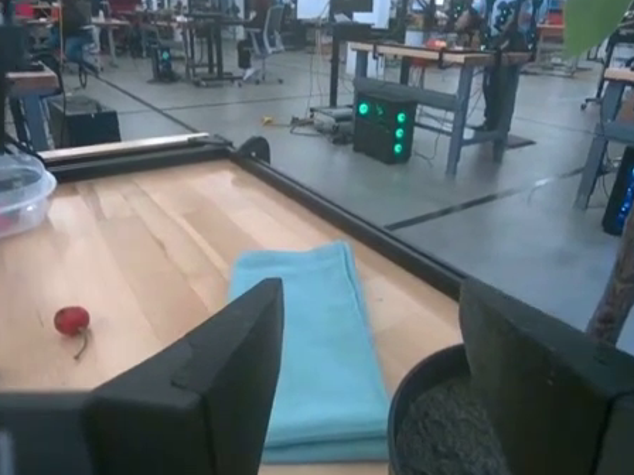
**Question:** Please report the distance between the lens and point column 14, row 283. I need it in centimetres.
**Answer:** Estimated at 43.0 cm.

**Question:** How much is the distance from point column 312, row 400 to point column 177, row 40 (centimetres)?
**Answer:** I'd say 517.7 cm.

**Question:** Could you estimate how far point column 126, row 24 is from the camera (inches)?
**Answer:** 175.1 in.

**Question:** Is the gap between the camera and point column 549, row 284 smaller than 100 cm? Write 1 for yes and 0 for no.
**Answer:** 0

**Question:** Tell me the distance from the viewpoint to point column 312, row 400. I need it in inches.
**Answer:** Somewhere near 11.6 in.

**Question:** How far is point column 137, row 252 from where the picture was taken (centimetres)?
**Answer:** I'd say 49.6 cm.

